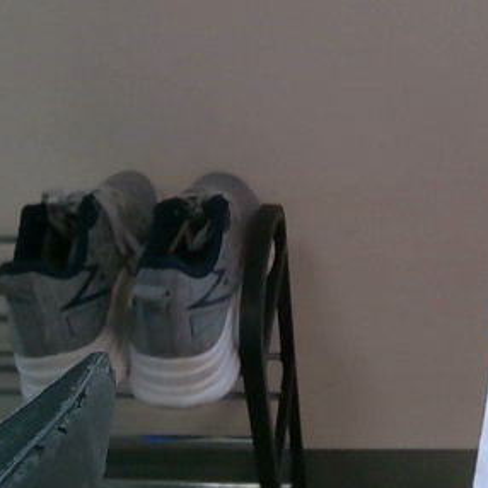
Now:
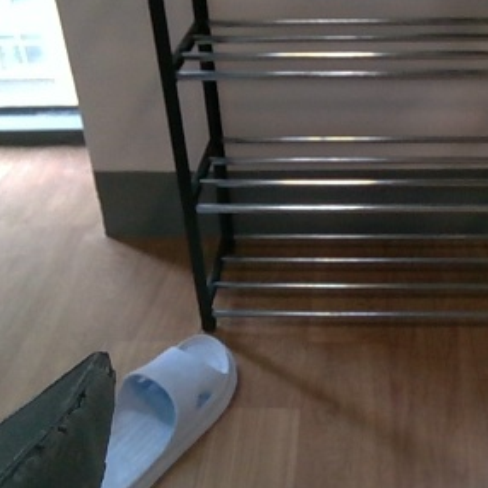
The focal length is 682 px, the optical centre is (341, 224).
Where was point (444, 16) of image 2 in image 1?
hidden
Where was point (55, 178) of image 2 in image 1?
hidden
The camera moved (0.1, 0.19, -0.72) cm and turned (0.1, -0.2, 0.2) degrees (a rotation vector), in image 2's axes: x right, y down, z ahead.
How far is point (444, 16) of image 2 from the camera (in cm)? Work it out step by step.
In image 1: hidden, so can't triangulate
Estimated depth: about 84.8 cm
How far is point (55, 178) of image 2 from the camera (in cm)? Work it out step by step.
In image 1: hidden, so can't triangulate
Estimated depth: about 123.5 cm
